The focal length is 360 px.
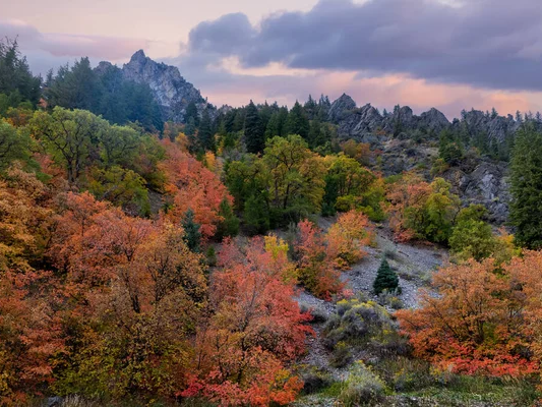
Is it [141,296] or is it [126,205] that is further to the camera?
[126,205]

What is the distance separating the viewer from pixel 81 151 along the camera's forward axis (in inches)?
1439

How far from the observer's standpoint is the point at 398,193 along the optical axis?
6110 cm

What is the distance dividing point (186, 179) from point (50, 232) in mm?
21606

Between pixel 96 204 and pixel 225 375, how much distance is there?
15336 mm

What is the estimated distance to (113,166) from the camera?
122 feet

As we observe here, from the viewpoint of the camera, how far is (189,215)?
3205 centimetres

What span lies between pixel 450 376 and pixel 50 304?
22659 mm

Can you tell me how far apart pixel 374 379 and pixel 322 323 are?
9.82 metres

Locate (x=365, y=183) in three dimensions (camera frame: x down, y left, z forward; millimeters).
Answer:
(-3717, -17682, 67191)

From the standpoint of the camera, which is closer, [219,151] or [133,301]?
[133,301]

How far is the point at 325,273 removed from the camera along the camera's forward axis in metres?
33.8

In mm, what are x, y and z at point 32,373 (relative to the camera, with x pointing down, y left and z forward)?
(8588, 12051, 17514)

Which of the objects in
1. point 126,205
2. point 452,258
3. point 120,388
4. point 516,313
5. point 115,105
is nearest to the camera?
point 120,388

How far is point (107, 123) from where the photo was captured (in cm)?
3737

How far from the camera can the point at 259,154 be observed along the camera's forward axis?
69277mm

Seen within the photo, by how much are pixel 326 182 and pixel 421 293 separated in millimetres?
40903

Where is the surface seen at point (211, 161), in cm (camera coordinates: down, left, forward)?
(-701, 999, 5867)

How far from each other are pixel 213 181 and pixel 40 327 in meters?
29.9

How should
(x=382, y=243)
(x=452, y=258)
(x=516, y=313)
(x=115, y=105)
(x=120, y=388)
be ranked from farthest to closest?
(x=115, y=105)
(x=382, y=243)
(x=452, y=258)
(x=516, y=313)
(x=120, y=388)

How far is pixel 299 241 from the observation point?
38405 mm

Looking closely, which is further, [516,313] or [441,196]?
[441,196]

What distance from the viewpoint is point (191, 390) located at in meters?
18.5
